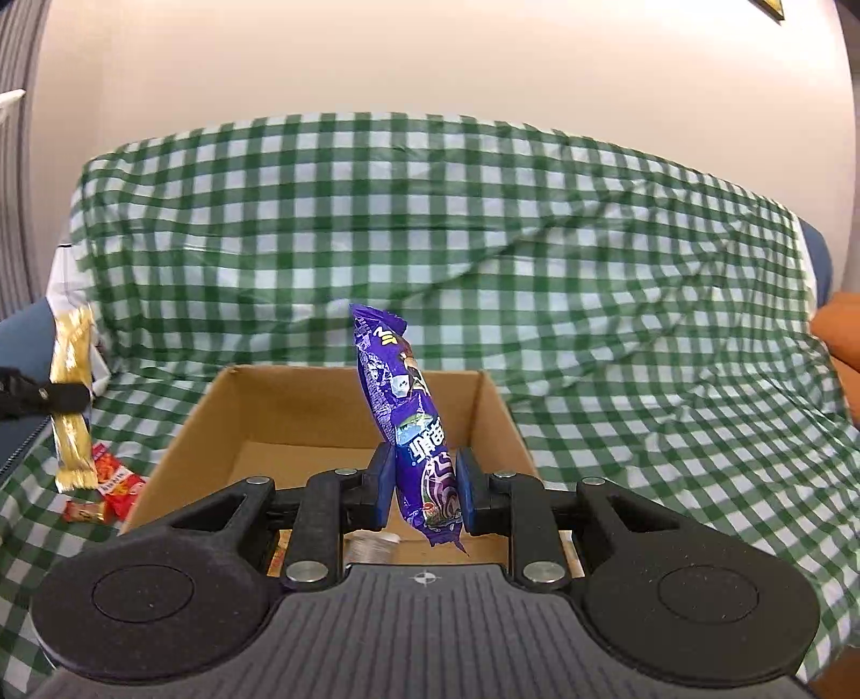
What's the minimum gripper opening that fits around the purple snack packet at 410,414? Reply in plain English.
Probably around 2.2 centimetres.
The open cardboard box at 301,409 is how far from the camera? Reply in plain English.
It's 42.6 centimetres away.
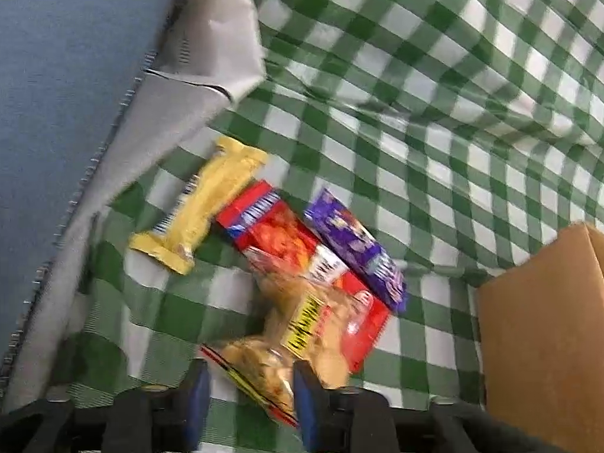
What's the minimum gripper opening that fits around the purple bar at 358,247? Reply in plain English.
Probably around 2.9 centimetres.
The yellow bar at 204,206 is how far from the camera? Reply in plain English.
It's 28.7 centimetres away.
